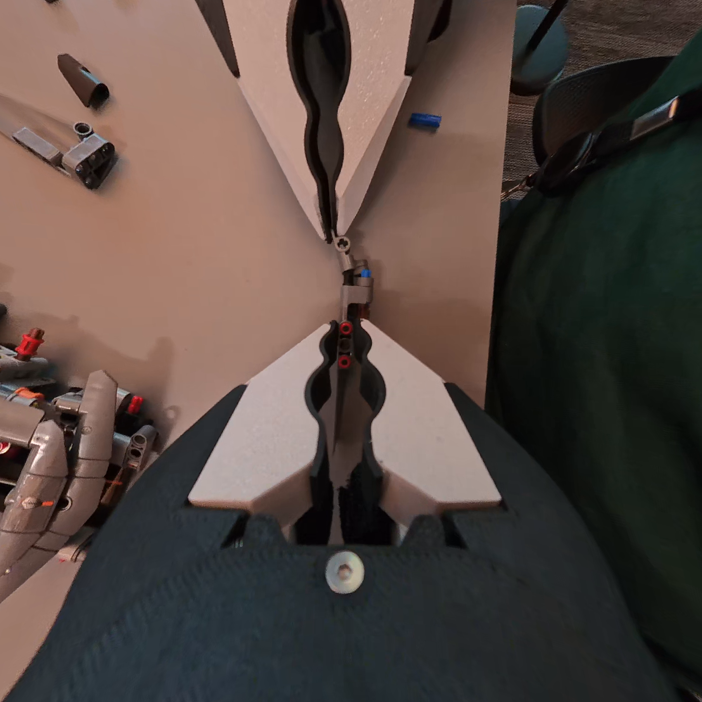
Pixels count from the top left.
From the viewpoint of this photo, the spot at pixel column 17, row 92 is 15.6 cm away.
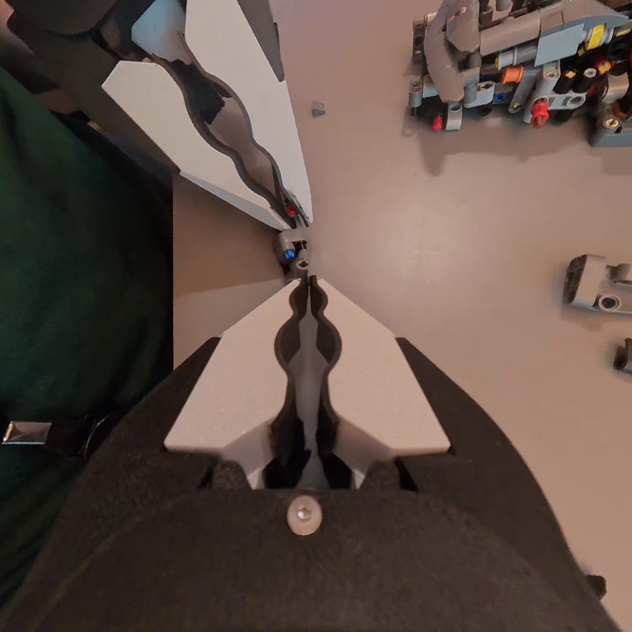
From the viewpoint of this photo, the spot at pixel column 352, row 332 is 9.7 cm away.
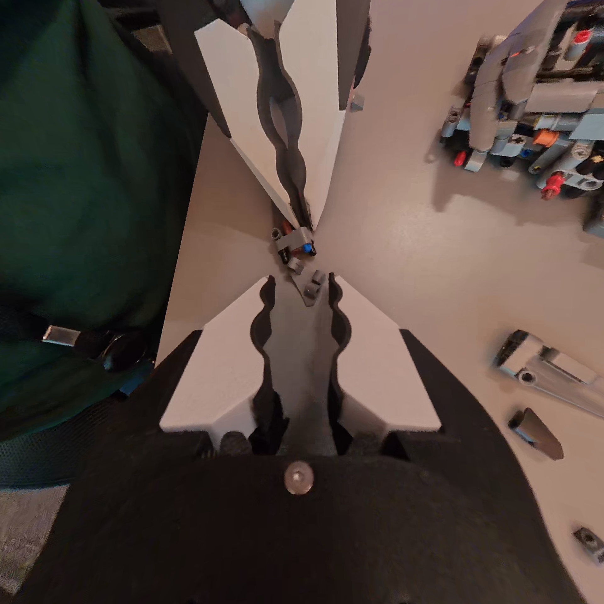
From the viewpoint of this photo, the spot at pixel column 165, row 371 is 7.6 cm away.
